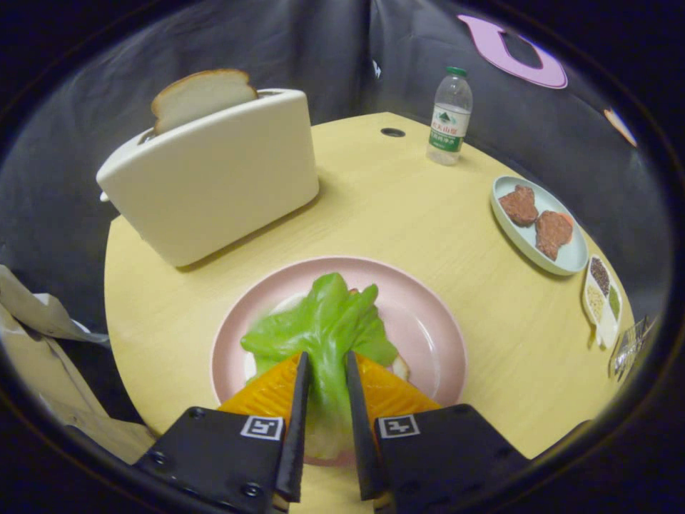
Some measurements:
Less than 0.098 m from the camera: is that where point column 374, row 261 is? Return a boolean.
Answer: False
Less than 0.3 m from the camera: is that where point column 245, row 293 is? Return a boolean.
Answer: True
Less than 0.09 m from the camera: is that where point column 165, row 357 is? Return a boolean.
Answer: False
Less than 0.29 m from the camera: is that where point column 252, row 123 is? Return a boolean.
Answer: True
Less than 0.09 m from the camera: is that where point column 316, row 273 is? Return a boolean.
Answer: False
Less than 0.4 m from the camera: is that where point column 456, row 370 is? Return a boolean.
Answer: True
